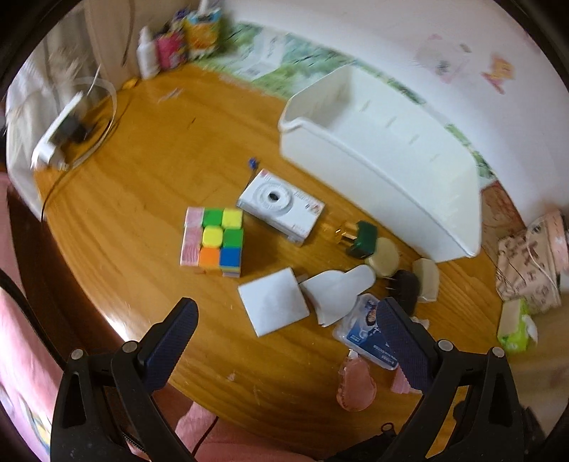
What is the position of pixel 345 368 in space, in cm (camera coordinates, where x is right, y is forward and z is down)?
(6.6, 20.2, 14.4)

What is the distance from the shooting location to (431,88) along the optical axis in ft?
0.828

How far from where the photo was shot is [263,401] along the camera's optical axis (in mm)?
188

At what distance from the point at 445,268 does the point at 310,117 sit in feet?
1.108

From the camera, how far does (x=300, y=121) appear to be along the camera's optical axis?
0.703 ft

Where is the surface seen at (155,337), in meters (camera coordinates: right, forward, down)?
(-0.052, 0.069, 0.040)

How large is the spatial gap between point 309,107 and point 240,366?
1.173 feet

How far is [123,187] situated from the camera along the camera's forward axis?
0.779 ft

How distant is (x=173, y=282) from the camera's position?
0.215 meters

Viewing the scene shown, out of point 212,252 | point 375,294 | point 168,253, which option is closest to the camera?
point 212,252

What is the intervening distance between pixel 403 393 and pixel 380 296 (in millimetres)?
154

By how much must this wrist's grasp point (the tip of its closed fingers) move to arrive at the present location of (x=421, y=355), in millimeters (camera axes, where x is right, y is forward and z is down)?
(51, -70, 9)

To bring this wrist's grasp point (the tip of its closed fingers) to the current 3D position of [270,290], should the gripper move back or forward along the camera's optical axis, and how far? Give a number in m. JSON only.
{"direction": "forward", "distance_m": 0.073}

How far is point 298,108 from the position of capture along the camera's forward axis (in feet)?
0.849

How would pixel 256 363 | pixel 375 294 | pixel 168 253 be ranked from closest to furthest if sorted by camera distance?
pixel 256 363
pixel 168 253
pixel 375 294

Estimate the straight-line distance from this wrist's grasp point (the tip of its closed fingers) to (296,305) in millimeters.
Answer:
79

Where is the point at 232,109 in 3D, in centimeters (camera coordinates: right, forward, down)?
(-8.9, 31.7, -21.5)

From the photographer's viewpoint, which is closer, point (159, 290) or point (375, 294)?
point (159, 290)

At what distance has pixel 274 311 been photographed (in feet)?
0.649

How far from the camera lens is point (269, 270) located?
0.240m

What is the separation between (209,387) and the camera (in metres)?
0.183

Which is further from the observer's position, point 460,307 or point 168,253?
point 460,307

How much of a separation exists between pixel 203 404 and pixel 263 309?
0.445 feet

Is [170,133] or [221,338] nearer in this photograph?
[221,338]

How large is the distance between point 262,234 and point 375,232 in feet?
0.433

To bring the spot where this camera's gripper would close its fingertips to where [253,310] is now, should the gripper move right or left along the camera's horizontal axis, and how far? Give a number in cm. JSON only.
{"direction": "left", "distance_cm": 2.9}

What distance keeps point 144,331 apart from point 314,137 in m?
0.288
